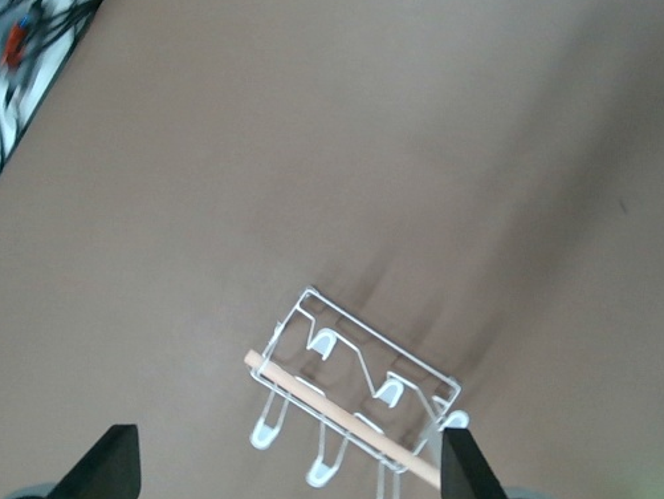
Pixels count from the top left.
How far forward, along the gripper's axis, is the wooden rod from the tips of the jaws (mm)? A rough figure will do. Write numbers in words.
three hundred five millimetres

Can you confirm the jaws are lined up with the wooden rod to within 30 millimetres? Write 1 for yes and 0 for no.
0

